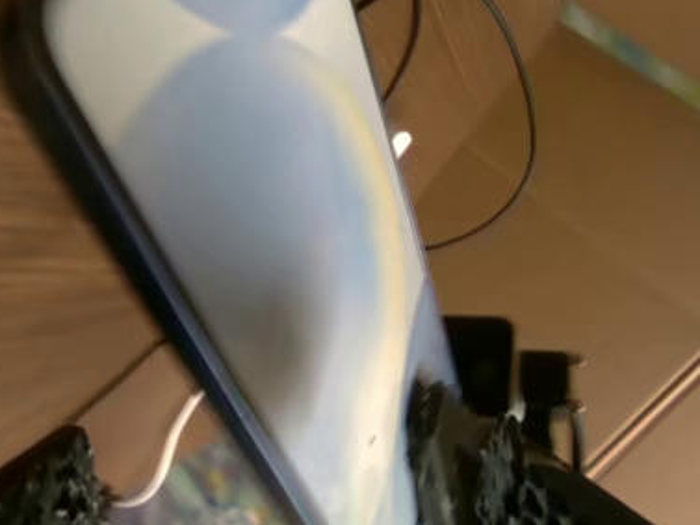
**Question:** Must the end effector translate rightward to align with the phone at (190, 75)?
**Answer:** No.

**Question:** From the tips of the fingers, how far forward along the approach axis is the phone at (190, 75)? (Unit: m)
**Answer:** 0.007

